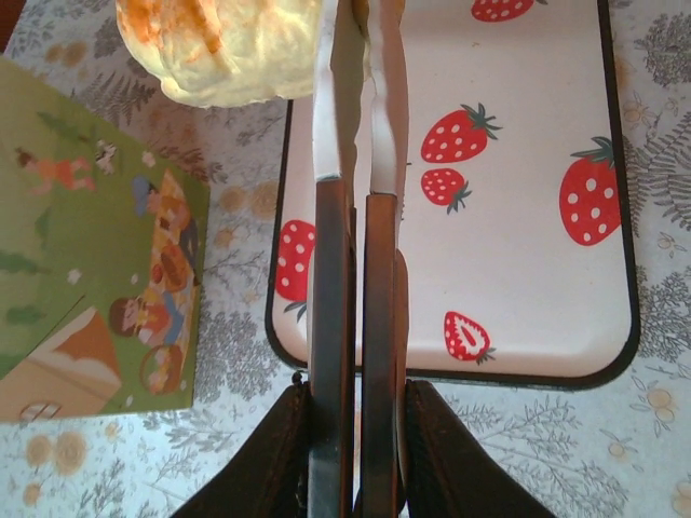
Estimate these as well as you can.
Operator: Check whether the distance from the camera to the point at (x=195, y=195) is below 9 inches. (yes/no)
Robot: No.
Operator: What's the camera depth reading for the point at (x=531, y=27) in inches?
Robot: 13.7 inches.
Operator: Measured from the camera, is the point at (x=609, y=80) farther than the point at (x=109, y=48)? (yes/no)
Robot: No.
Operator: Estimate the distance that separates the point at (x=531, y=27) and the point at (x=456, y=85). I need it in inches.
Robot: 3.0 inches.
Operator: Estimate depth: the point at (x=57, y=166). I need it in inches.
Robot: 10.2 inches.
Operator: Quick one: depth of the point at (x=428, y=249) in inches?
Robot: 13.0 inches.
